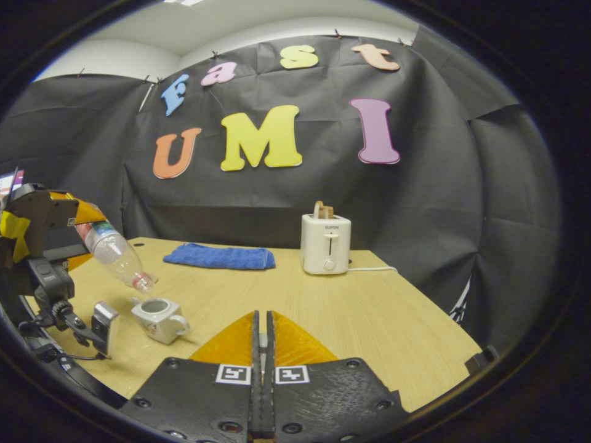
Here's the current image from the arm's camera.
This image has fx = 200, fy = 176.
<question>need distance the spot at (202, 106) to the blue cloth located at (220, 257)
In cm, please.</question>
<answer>88.7 centimetres.</answer>
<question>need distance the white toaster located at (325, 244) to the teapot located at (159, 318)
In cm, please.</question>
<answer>40.9 centimetres.</answer>
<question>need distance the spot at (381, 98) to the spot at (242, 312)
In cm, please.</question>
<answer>89.2 centimetres.</answer>
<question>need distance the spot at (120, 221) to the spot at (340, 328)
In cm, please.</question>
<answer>126.1 centimetres.</answer>
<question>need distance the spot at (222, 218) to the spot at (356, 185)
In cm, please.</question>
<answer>54.4 centimetres.</answer>
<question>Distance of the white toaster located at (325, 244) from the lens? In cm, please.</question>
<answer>49.1 centimetres.</answer>
